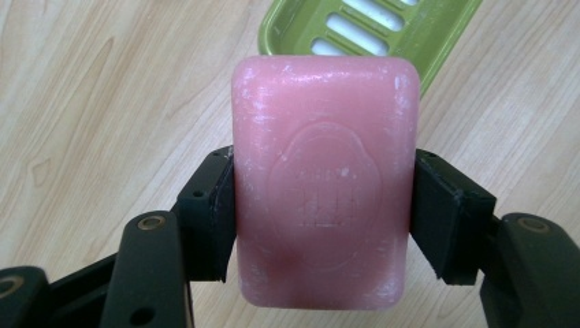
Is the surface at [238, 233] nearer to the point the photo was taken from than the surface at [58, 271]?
yes
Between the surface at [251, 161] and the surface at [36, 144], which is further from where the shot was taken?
the surface at [36, 144]
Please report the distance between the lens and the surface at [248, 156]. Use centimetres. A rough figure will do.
~8cm
